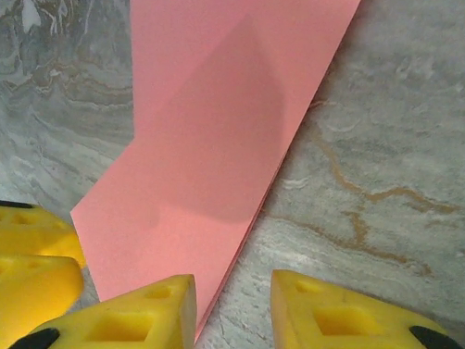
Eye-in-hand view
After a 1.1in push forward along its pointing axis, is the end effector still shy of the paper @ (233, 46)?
Yes.
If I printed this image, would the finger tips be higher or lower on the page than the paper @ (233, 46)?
Lower.
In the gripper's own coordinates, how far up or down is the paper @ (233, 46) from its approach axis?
2.2in up.
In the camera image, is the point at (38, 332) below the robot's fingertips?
Yes.
